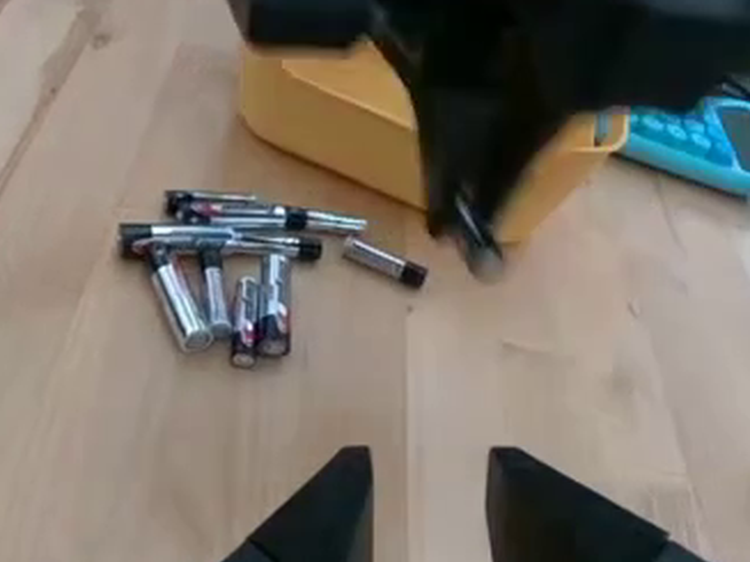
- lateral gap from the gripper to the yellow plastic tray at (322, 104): 30 mm to the left.
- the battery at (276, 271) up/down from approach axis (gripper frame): 30 mm down.
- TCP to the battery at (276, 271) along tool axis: 227 mm.
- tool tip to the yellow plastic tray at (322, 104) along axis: 288 mm.
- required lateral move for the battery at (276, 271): Left.
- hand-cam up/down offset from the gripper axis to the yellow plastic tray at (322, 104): 39 mm up.
